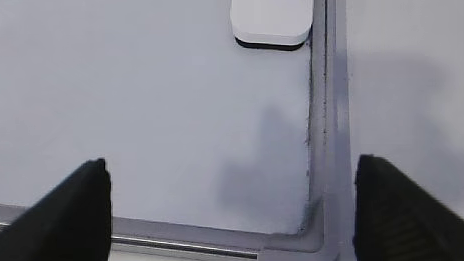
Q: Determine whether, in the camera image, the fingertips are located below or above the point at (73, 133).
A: Below.
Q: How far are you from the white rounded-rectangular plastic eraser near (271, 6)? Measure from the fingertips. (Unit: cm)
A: 27.0 centimetres.
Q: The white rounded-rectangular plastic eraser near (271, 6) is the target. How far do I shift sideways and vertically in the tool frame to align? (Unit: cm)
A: 3.6 centimetres to the right, 2.7 centimetres down.
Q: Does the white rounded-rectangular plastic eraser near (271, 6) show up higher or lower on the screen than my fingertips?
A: Higher.
